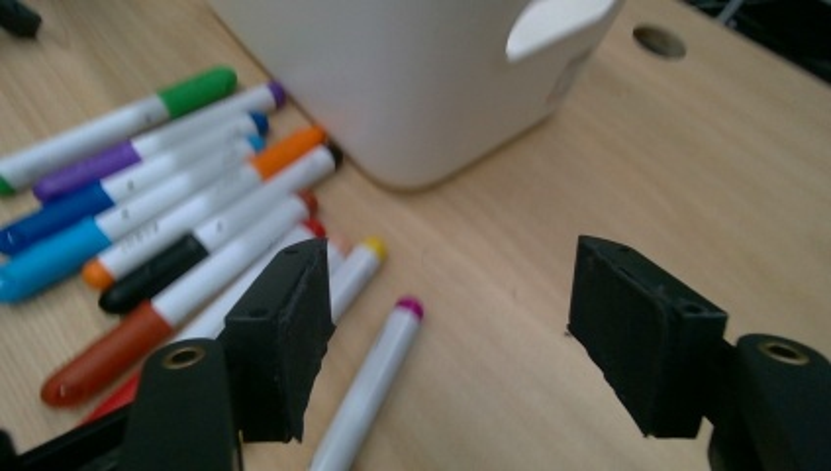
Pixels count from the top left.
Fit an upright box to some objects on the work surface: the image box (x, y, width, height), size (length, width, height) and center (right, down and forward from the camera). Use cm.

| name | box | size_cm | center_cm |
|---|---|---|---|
| marker pen | [33, 82, 251, 118] | [13.2, 1.4, 1.6] | [-13.0, -5.1, 23.1] |

